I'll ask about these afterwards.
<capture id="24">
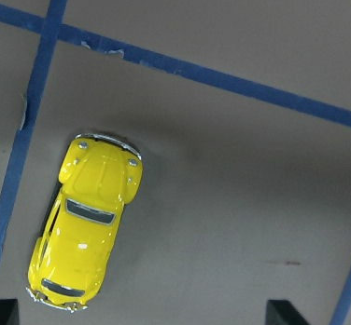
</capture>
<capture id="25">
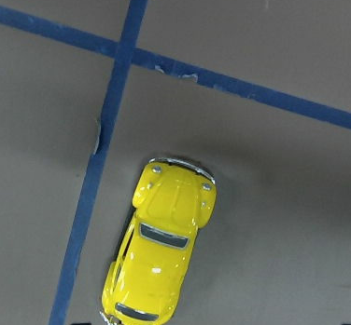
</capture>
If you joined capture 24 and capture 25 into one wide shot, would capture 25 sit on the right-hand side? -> no
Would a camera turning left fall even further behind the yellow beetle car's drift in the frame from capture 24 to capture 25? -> yes
